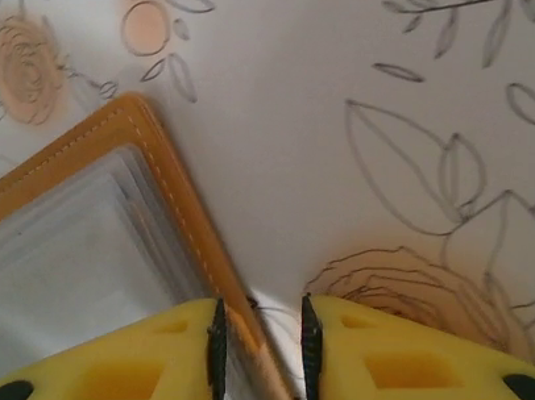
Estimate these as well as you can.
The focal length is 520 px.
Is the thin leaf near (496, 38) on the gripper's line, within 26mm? No
